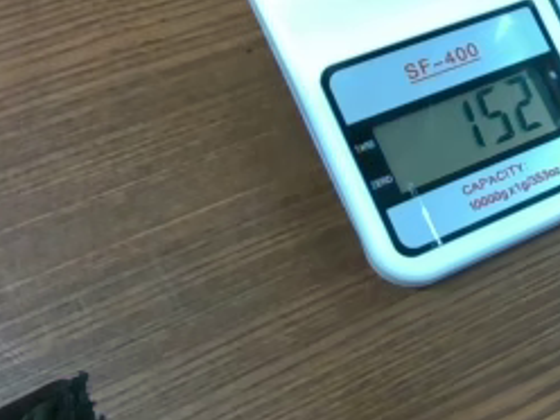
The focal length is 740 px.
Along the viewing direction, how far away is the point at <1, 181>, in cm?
Roughly 21.4 cm.
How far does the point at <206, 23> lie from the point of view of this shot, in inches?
Roughly 9.0 in.
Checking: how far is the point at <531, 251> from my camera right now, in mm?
Roughly 200 mm.
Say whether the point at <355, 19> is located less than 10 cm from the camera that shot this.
No.
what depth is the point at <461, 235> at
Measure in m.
Roughly 0.185 m.
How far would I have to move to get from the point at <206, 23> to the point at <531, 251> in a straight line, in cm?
Roughly 11.8 cm.
